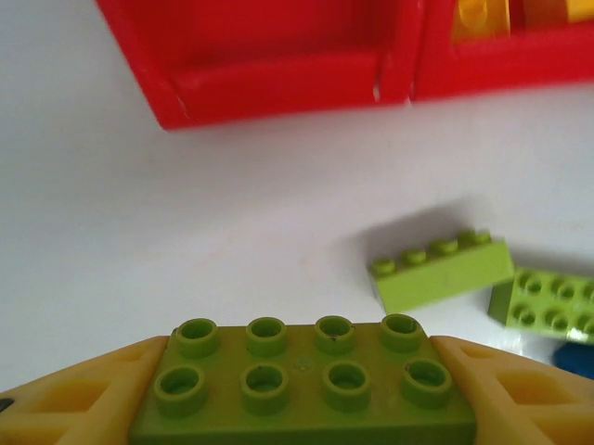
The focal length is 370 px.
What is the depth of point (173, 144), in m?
0.20
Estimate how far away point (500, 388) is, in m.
0.07
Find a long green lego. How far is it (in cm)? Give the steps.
Position in the image: (548, 303)
Edges: (539, 333), (550, 272)
Size in pixels = √((550 - 539)² + (333 - 272)²) = 62 px
Actual size ≈ 3.1 cm
Distance from the camera = focal length · actual size / size in pixels = 370 · 3.1 / 62 = 18.5 cm
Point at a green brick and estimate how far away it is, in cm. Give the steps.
Position in the image: (269, 382)
Edges: (153, 380), (452, 380)
Size in pixels = 452 - 153 = 299 px
Actual size ≈ 5.7 cm
Distance from the camera = focal length · actual size / size in pixels = 370 · 5.7 / 299 = 7.1 cm
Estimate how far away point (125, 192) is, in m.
0.21
